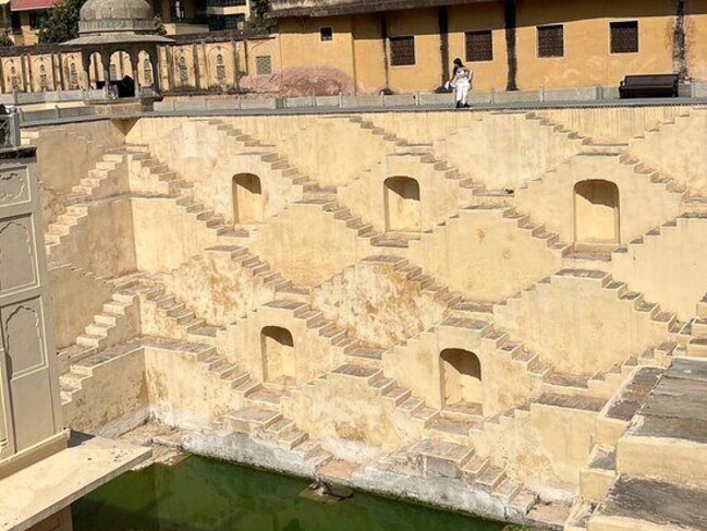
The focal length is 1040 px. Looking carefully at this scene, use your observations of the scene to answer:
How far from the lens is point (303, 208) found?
2029 cm

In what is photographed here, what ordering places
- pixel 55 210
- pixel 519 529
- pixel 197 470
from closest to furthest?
pixel 519 529 → pixel 197 470 → pixel 55 210

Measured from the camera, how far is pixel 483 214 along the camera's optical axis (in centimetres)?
1802

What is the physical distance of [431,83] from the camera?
2557cm

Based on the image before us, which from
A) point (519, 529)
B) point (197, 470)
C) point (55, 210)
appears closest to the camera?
point (519, 529)

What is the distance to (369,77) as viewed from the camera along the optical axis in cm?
2659

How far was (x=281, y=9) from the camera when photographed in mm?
27322

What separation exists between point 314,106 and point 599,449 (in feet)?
56.6

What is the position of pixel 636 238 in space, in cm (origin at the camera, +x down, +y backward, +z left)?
(-45, -1685, -463)

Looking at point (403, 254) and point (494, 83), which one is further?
point (494, 83)

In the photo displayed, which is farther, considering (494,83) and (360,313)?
(494,83)

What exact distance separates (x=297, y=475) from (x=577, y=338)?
5402mm

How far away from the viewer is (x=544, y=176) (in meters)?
18.2

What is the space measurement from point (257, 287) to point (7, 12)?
4499 centimetres

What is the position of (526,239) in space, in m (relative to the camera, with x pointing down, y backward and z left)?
(-0.45, -17.70, -2.97)

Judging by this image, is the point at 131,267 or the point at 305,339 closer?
the point at 305,339

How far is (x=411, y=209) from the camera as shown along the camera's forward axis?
2079 cm

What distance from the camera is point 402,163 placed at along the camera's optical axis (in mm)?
19839

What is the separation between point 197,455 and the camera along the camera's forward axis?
1921 cm

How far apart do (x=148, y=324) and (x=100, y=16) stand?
28.1 ft

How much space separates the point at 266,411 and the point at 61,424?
7.56m

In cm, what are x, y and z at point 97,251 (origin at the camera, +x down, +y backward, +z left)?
(-30, -2216, 544)

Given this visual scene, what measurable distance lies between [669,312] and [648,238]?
1.20 meters
